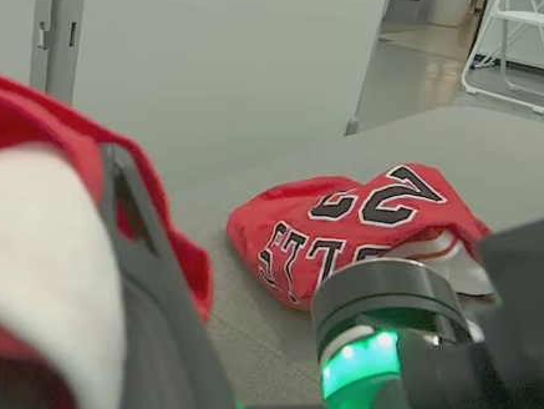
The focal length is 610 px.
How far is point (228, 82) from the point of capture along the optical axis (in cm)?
117.4

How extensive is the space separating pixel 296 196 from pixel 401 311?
0.46 meters

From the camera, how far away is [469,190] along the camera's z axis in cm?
87.3

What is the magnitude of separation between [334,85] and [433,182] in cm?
103.5

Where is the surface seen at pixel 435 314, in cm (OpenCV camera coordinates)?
(4.2, 2.9, 18.9)

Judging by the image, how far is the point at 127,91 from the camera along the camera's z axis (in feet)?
3.10

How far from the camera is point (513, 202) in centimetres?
86.1

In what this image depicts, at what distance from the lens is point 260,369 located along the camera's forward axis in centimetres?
52.6

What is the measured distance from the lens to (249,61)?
1201 mm

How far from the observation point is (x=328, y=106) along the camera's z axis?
156.4cm

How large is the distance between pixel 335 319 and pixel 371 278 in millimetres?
16

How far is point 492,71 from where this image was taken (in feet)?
13.67

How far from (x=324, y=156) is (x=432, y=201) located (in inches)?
15.86

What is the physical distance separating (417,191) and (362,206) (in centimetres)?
4.2

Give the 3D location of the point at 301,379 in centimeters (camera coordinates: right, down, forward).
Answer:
(2.0, 13.3, 51.7)

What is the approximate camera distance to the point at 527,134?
47.53 inches

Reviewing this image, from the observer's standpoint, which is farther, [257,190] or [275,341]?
[257,190]

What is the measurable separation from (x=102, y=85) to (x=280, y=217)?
451 mm

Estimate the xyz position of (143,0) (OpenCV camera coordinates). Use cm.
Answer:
(-18.3, -31.1, 89.8)
